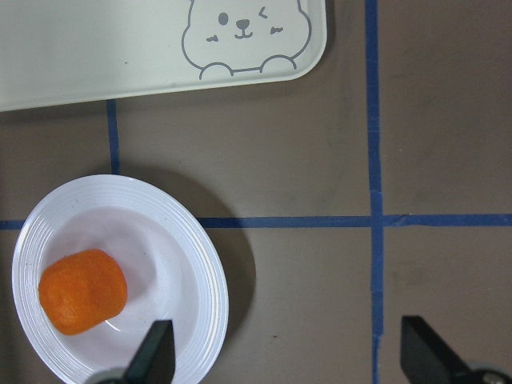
### Suppose you stand behind the camera facing the same way. Which shoulder, left or right, is the tray seen at (70, 51) closer to?
Left.

### Which way should the gripper drift, left or right, to bump into the orange seen at (82, 288)?
Left.

### Would the right arm have the shorter reach to the orange seen at (82, 288), if arms stood at the photo's left and right edges?
No.

### Of the two upright gridlines in a rule-of-thirds overlay, which one, left or right, is closer to the plate seen at (120, 215)?
Left.

